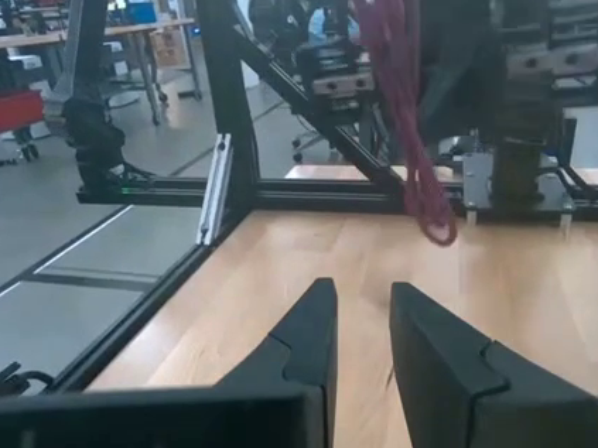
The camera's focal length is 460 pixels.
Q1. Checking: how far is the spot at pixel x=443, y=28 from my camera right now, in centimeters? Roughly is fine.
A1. 25

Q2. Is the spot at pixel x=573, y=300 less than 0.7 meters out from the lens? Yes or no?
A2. yes

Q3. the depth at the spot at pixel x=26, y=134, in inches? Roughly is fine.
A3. 155

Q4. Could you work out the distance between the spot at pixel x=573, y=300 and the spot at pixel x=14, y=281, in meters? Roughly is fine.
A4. 2.32

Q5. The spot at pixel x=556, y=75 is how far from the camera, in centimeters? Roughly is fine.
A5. 24

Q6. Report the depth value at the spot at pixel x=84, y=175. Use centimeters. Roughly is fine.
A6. 72

